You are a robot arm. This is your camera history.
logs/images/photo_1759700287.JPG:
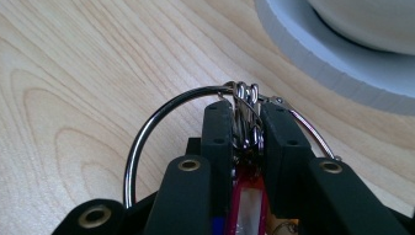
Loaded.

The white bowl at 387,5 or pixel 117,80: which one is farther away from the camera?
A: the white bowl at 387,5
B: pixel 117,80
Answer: B
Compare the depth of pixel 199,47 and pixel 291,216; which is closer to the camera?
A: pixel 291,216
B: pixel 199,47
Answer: A
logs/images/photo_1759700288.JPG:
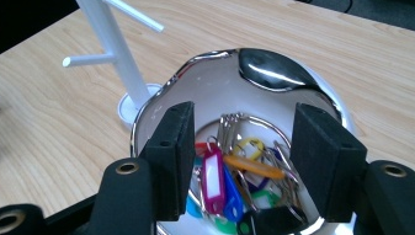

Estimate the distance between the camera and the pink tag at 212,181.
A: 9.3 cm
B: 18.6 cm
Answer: B
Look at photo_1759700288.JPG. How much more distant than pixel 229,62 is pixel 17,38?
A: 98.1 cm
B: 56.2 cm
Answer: B
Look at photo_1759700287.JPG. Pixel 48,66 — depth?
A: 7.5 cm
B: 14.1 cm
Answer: B
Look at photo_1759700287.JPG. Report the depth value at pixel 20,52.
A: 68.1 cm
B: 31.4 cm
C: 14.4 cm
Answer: C
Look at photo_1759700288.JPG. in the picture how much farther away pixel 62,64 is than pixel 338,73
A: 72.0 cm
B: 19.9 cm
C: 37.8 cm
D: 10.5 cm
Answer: D
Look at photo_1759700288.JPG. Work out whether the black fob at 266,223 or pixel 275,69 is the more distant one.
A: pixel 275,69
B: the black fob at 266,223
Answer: B
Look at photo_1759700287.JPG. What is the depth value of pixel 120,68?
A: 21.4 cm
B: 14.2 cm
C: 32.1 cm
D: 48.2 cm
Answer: B
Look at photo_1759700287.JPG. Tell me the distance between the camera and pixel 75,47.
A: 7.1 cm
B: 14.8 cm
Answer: B
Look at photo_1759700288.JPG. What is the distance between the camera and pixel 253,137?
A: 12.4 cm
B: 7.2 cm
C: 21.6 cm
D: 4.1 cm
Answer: C
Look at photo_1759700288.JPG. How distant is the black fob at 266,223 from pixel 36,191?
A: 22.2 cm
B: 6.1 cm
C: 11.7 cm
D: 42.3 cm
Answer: A
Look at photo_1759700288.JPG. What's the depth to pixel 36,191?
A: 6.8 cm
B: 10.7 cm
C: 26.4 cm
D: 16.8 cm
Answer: C
